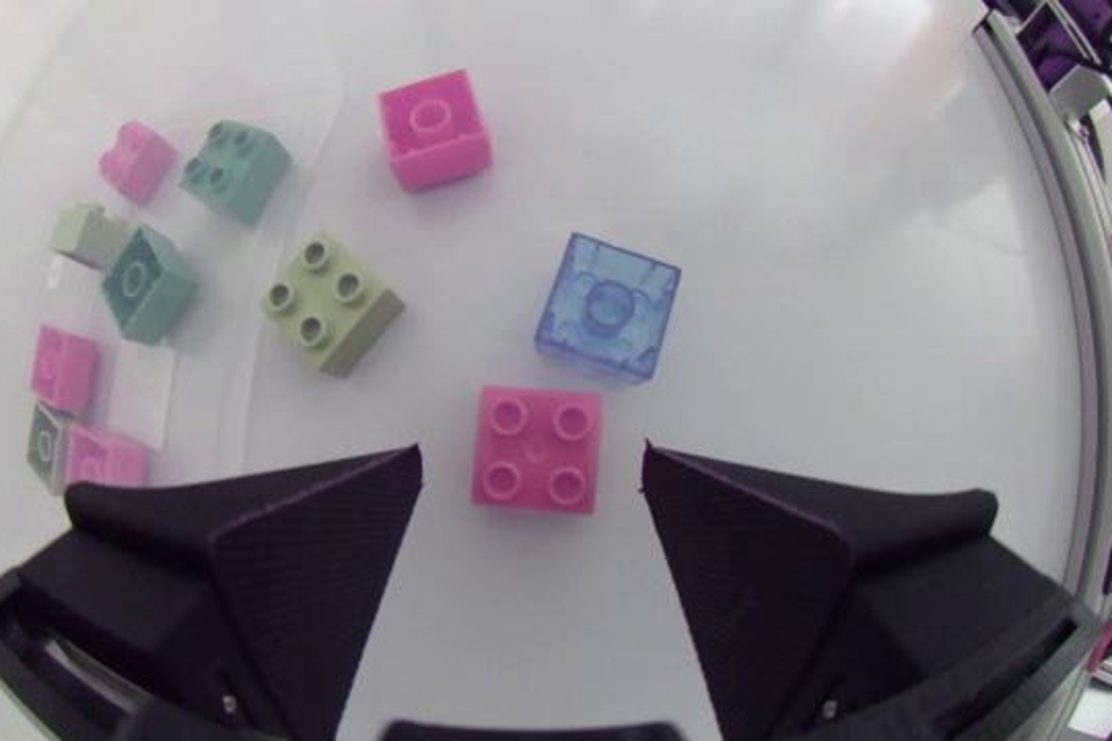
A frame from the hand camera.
Q1. If the stud-up pink brick located at (538, 425) slid into the green brick located at (332, 307), which way would the green brick located at (332, 307) get knocked from the camera's view, right or left? Return JSON.
A1. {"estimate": "left"}

Q2. A scan reads the image's pixels row by row starting from the top. Which does it reach first, the green brick located at (332, 307) or the stud-up pink brick located at (538, 425)? Return JSON.
A2. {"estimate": "the green brick"}

Q3. To widen the gap between the stud-up pink brick located at (538, 425) and the green brick located at (332, 307), which way in the picture should the stud-up pink brick located at (538, 425) be slid, left or right? Return JSON.
A3. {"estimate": "right"}

